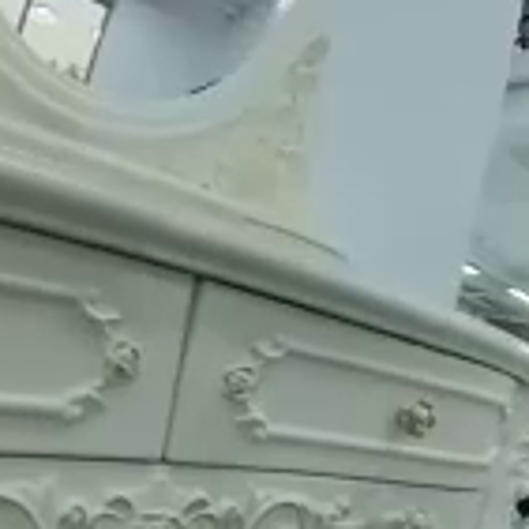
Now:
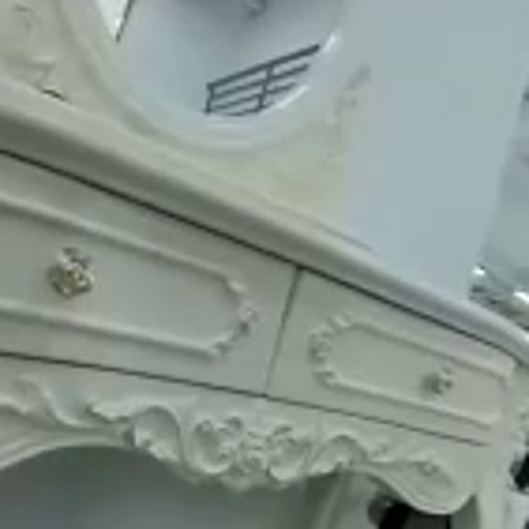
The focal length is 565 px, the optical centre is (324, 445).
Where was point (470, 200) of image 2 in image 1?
[454, 190]
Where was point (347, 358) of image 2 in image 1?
[282, 398]
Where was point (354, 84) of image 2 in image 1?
[311, 57]
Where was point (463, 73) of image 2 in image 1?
[438, 46]
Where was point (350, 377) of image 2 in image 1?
[289, 423]
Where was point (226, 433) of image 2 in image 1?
[110, 519]
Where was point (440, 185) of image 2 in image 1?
[419, 174]
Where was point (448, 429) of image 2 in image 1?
[431, 477]
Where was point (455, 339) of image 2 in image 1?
[432, 360]
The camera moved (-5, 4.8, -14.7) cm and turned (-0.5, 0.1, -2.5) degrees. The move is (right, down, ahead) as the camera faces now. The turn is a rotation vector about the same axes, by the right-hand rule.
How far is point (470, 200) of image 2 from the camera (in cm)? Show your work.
Match in image 1: (454, 190)
Lens distortion: too large to triangulate
Depth ≈ 119.2 cm
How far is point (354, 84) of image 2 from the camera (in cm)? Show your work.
Match in image 1: (311, 57)
Lens distortion: too large to triangulate
Depth ≈ 89.1 cm
